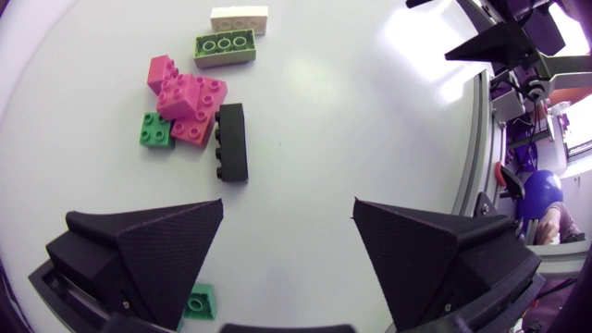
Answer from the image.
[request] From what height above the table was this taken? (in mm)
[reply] The camera is at 189 millimetres.
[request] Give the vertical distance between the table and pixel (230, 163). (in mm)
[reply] It's 31 millimetres up.
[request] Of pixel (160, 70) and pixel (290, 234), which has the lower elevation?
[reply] Pixel (290, 234) is lower.
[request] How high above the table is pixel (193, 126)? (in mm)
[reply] It's 20 millimetres up.
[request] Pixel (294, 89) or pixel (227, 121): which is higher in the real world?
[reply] Pixel (227, 121) is higher.
